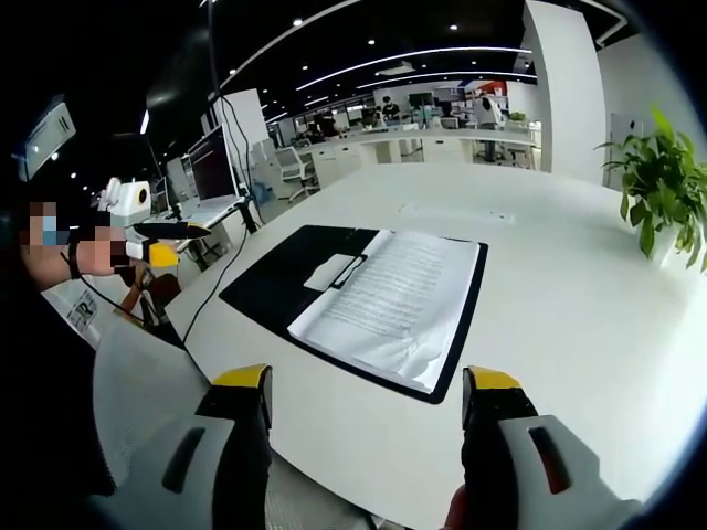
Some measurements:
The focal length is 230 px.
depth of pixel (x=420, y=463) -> approximately 0.16 m
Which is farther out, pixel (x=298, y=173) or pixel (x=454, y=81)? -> pixel (x=454, y=81)
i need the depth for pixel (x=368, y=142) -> approximately 2.47 m
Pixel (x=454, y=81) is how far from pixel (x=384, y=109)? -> approximately 2.18 m
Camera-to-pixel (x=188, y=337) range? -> approximately 0.35 m
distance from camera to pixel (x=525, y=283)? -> approximately 0.30 m
